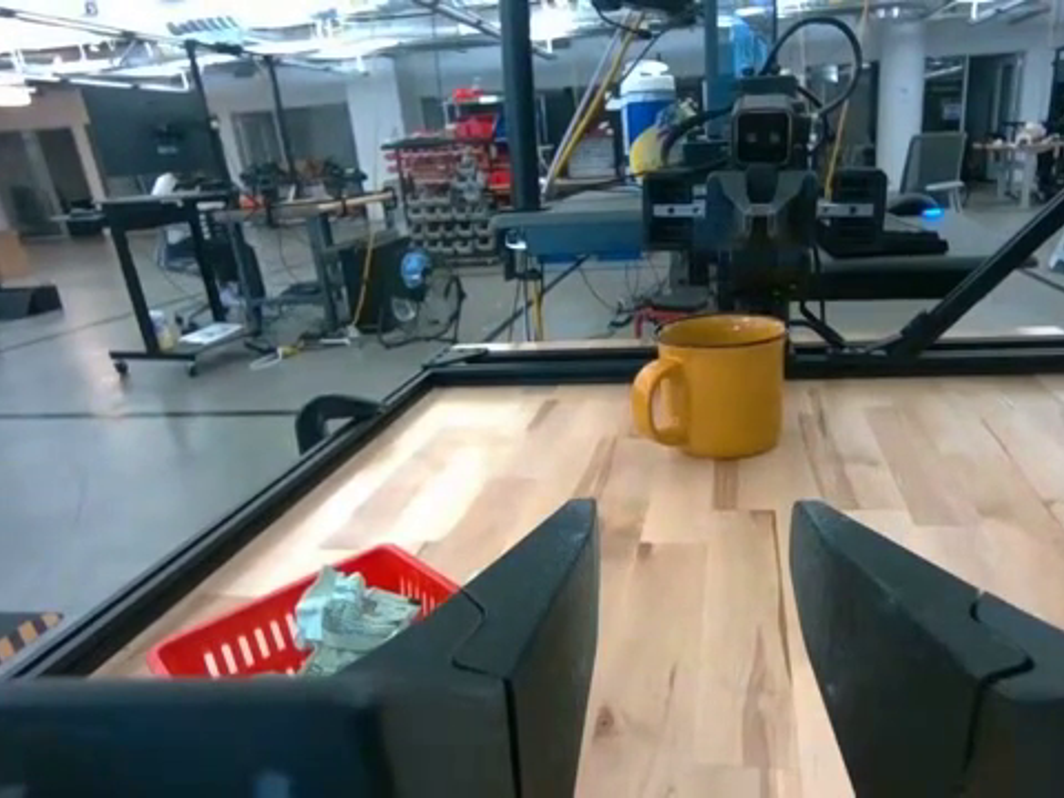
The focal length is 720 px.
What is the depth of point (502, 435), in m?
0.657
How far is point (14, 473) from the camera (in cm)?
251.7
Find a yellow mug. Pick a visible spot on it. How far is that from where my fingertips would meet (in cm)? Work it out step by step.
Where the fingertips would meet: pixel (698, 531), depth ≈ 11.0 cm
Yellow mug: pixel (717, 373), depth ≈ 55.3 cm
Ahead = object depth - fingertip depth = 55.3 - 11.0 = 44.3 cm
Right of the fingertips ≈ 5.6 cm
Down from the fingertips ≈ -4.4 cm
Straight-line distance = √(ahead² + right² + down²) = √(44.3² + 5.6² + (-4.4)²) = 44.9 cm
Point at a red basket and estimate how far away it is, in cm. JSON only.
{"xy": [238, 643], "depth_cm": 34.0}
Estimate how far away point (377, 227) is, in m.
4.096
